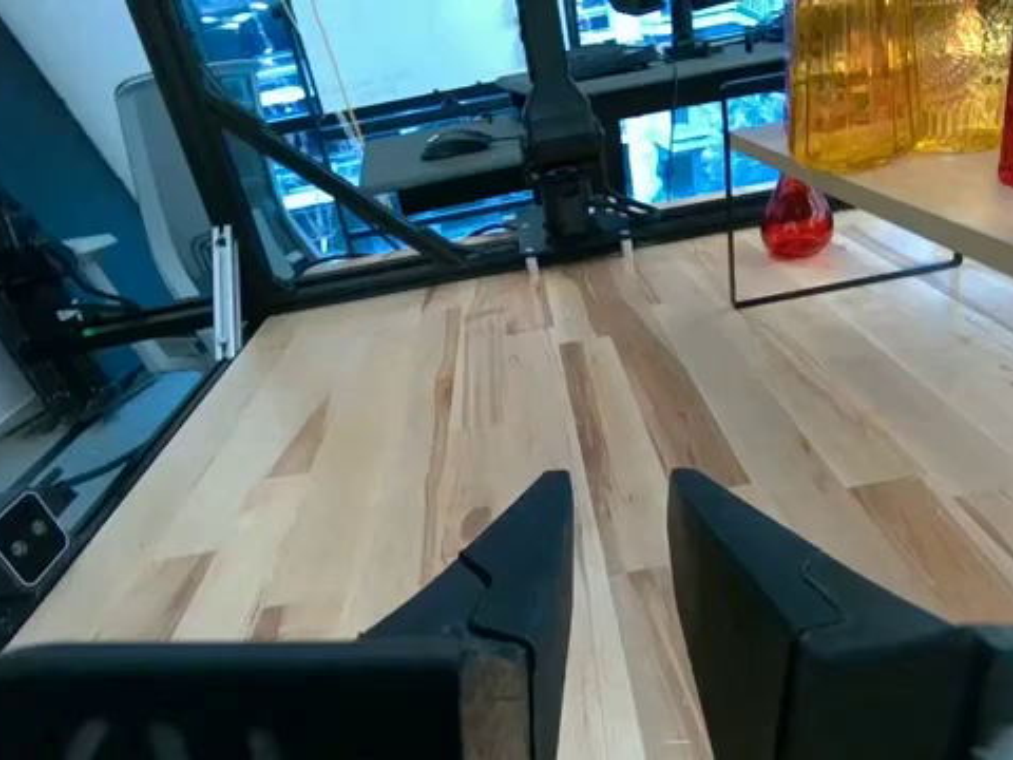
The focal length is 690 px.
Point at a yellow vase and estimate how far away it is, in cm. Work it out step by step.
Pixel: (853, 77)
Edges: (789, 87), (913, 84)
Apparent size = sqrt((913 - 789)^2 + (87 - 84)^2) = 124 px
Actual size: about 6.1 cm
Distance from the camera = focal length * actual size / apparent size = 690 * 6.1 / 124 = 33.9 cm
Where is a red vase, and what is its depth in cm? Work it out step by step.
Pixel: (798, 214)
Edges: (765, 218), (832, 218)
Apparent size = 832 - 765 = 67 px
Actual size: about 6.4 cm
Distance from the camera = focal length * actual size / apparent size = 690 * 6.4 / 67 = 65.9 cm
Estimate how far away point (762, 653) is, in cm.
6.7
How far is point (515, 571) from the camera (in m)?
0.07
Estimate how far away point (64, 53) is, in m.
2.84
